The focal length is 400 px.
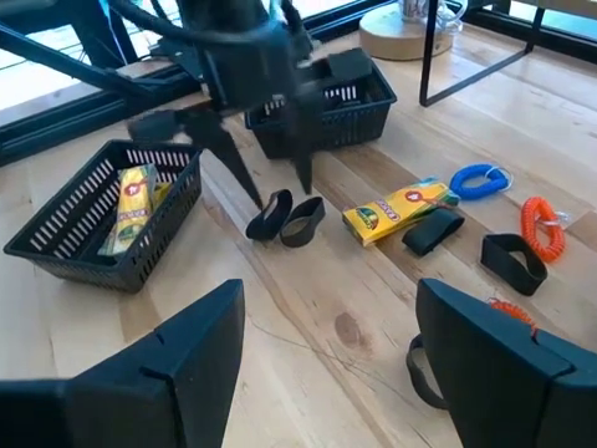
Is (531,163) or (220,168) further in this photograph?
(220,168)

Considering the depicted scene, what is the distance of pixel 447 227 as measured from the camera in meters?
0.33

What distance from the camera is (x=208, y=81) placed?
0.28 meters

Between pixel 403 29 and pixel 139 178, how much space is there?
43.0 cm

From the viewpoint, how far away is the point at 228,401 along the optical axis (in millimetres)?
88

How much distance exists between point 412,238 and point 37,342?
31.3cm

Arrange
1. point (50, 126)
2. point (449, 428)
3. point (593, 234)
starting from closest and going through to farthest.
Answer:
point (449, 428)
point (593, 234)
point (50, 126)

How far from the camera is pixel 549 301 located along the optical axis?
28.9 cm

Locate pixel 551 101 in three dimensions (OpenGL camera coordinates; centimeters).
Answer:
(29.3, 14.2, -46.1)

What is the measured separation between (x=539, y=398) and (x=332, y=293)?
0.26 metres

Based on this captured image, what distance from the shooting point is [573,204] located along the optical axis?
351 millimetres

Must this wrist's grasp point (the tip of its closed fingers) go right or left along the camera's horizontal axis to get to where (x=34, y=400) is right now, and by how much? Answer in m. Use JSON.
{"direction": "left", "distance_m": 0.034}

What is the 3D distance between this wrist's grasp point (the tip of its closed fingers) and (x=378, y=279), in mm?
222

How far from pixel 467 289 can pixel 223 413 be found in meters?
0.26

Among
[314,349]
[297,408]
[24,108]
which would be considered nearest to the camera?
[297,408]

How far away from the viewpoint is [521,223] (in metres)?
0.34

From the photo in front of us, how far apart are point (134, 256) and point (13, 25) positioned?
88.1 centimetres

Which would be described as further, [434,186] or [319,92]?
[434,186]

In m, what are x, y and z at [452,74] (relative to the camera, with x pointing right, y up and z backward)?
(0.205, 0.200, -0.533)

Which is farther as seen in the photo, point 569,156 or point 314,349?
point 569,156

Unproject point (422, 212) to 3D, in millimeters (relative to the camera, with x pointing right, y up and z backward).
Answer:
(106, 10, -345)

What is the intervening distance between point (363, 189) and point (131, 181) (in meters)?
0.22

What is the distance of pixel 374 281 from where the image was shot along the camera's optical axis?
322mm

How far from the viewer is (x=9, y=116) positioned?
0.61 meters

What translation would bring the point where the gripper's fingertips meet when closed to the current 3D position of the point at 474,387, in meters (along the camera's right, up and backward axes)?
(0.023, -0.014, 0.031)

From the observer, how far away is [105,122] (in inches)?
21.70

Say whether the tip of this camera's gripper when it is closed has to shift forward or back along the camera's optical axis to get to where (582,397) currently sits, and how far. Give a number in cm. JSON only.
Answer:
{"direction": "back", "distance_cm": 5.6}
